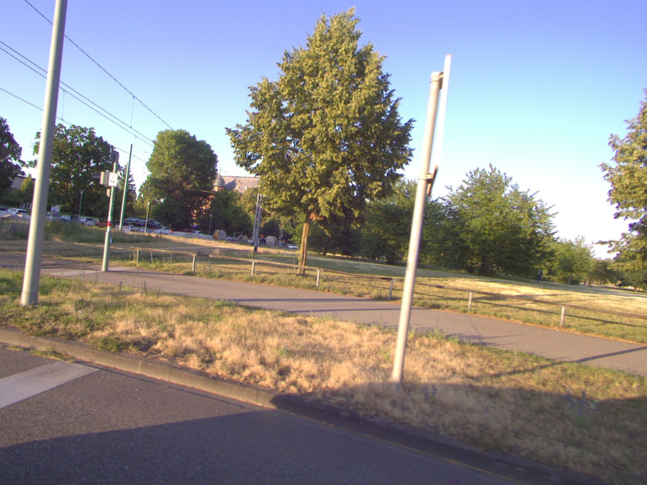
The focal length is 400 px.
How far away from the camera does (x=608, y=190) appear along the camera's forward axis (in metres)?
12.6

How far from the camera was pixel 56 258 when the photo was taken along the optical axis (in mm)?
14173

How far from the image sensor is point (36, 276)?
5839mm

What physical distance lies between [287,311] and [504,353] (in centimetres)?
419

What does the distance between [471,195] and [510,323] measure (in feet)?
97.9

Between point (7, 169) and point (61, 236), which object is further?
point (7, 169)

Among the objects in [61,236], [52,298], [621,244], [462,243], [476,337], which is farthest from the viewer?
[462,243]

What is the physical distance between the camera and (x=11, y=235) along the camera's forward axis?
61.0ft

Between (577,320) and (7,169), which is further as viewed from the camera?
(7,169)

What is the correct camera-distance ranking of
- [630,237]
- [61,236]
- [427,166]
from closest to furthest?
[427,166] < [630,237] < [61,236]

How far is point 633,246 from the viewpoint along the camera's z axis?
39.2 ft

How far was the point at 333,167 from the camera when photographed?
45.2 feet

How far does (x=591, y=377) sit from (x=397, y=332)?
121 inches

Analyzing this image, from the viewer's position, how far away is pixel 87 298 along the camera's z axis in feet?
22.3

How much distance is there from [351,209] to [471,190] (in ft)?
80.7

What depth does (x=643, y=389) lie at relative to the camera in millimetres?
6165

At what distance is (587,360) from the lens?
24.8 ft

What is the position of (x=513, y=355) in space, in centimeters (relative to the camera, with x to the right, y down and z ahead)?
(337, 193, 723)

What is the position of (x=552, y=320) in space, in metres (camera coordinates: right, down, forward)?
(6.74, 2.22, 12.09)

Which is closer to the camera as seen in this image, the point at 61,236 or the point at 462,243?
the point at 61,236

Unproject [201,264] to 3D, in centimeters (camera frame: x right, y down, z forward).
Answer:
(-513, 91, 1657)

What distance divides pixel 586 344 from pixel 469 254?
91.5 feet

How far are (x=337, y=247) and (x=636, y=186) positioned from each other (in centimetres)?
4377
